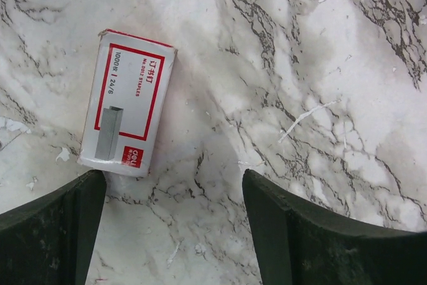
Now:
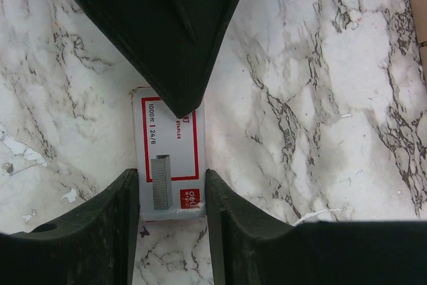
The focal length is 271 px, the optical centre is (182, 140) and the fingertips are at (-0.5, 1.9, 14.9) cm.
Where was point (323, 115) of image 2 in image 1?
[298, 5]
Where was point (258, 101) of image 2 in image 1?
[224, 8]
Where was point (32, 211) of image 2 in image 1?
[33, 178]
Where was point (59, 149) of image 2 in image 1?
[37, 113]
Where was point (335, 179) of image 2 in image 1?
[323, 72]
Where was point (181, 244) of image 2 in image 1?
[183, 174]
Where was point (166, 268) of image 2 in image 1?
[174, 200]
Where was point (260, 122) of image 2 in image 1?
[231, 31]
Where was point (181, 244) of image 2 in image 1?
[182, 174]
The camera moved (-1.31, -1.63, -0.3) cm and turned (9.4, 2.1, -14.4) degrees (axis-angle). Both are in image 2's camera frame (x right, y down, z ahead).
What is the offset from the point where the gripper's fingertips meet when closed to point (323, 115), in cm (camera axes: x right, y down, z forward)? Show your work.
In image 1: (298, 5)
Lens distortion: small
Corrected for the turn = (298, 5) rotated by (-9.4, -2.1, 14.4) degrees = (303, 87)
Shift in y = 87 - 115 = -28 px
Pixels from centre = 87 - 140 = -53 px
Depth = (focal length * move down - pixels from centre * move ahead) / shift = (271 * (-1.63) - (-53) * (-0.3)) / (-28) = (-441.73 - 15.9) / (-28) = -457.63 / (-28) = 16.3 cm
Right of the camera ≈ 8.6 cm
Down from the camera ≈ -1.5 cm
Offset = (right, down, depth) - fingertips = (8.6, -1.5, 16.3) - (-0.5, 1.9, 14.9) = (9.1, -3.4, 1.4) cm
Would closing now pinch that exact spot? no
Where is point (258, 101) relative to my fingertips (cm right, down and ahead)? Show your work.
In image 1: (224, 8)
Lens distortion: small
Corrected for the turn = (224, 8) rotated by (-9.4, -2.1, 14.4) degrees = (236, 72)
Shift in y = 72 - 101 = -29 px
Pixels from centre = 72 - 140 = -68 px
Depth = (focal length * move down - pixels from centre * move ahead) / shift = (271 * (-1.63) - (-68) * (-0.3)) / (-29) = (-441.73 - 20.4) / (-29) = -462.13 / (-29) = 15.9 cm
Right of the camera = (x - centre x) * depth / focal length = (258 - 182) * 15.9 / 271 = 4.5 cm
Down from the camera = (y - centre y) * depth / focal length = (101 - 140) * 15.9 / 271 = -2.3 cm
Offset = (right, down, depth) - fingertips = (4.5, -2.3, 15.9) - (-0.5, 1.9, 14.9) = (5.0, -4.2, 1.0) cm
Would closing now pinch that exact spot? no
